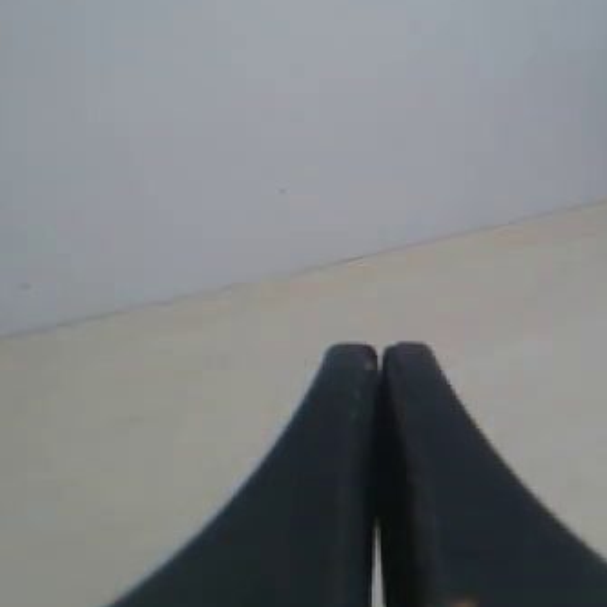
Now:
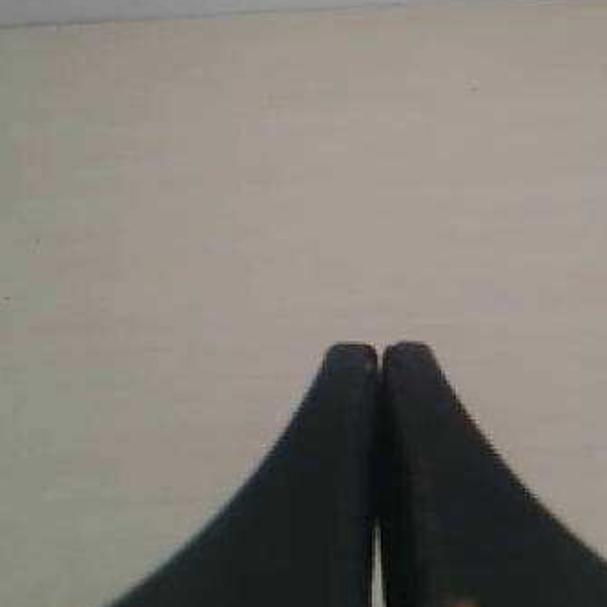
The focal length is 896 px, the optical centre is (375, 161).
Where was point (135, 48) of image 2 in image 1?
[9, 390]
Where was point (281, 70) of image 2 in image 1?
[153, 394]
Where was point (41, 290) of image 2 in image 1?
out of view
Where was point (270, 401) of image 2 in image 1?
out of view
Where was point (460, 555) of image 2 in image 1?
on the gripper
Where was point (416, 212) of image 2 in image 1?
hidden
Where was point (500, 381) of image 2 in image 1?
out of view
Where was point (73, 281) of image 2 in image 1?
out of view
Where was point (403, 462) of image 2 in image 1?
on the gripper
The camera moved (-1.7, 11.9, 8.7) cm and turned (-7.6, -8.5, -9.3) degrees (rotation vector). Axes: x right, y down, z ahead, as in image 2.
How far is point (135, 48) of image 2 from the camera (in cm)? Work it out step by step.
In image 1: (9, 390)
Lens distortion: small
Without the rotation = (9, 390) rotated by (7.6, 8.5, 9.3) degrees = (141, 212)
Shift in y = 212 - 48 = 164 px
Pixels from centre = 212 - 161 = 51 px
Depth = (focal length * move down - pixels from centre * move ahead) / shift = (896 * 11.9 - 51 * 8.7) / 164 = (10662.4 - 443.7) / 164 = 10218.7 / 164 = 62.3 cm
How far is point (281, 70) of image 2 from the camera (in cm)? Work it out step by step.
In image 1: (153, 394)
Lens distortion: small
Without the rotation = (153, 394) rotated by (7.6, 8.5, 9.3) degrees = (270, 240)
Shift in y = 240 - 70 = 170 px
Pixels from centre = 240 - 161 = 79 px
Depth = (focal length * move down - pixels from centre * move ahead) / shift = (896 * 11.9 - 79 * 8.7) / 170 = (10662.4 - 687.3) / 170 = 9975.1 / 170 = 58.7 cm
